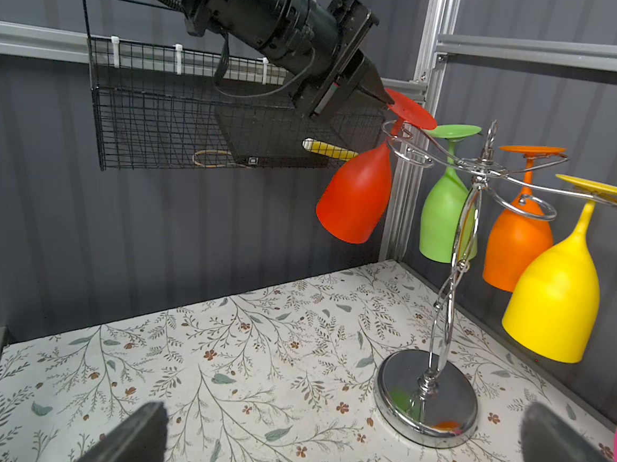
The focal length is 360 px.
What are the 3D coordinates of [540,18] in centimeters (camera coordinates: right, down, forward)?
(37.7, -32.5, 53.5)

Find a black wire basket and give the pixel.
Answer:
[163,128]

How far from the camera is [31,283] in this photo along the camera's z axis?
57.0 centimetres

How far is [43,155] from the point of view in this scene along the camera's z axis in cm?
51.1

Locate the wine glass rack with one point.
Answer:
(428, 404)

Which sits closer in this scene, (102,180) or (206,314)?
(102,180)

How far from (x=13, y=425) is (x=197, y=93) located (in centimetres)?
44.1

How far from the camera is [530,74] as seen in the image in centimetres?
56.0

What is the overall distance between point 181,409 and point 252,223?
31.8 centimetres

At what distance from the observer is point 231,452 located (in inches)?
16.85

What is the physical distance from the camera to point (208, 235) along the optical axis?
0.663 m

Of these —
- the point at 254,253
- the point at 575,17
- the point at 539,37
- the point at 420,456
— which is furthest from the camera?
the point at 254,253

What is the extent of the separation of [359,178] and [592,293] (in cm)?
26.6

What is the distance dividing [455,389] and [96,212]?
57.9 cm

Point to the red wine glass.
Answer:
[357, 200]

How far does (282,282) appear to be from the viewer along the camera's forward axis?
2.574 feet

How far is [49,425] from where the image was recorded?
445 millimetres

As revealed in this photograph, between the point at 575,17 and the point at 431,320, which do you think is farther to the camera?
the point at 431,320

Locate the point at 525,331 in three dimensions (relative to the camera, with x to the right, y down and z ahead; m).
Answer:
(0.226, 0.098, 0.355)

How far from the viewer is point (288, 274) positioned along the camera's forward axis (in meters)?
0.783
